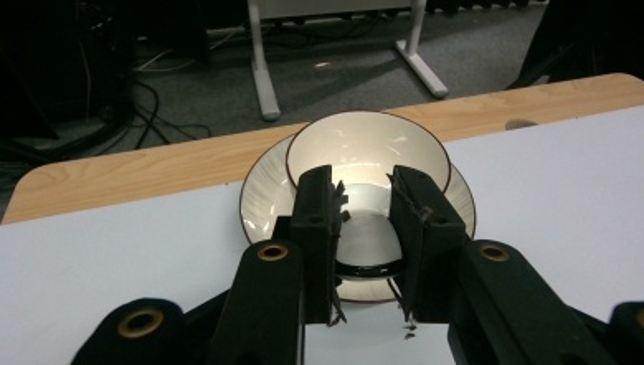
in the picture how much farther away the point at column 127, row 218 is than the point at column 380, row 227 20.2 cm.
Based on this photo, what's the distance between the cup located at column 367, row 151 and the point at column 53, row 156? 128.8 cm.
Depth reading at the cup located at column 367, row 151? 29.3 cm.
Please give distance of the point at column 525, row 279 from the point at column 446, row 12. 248.5 cm.
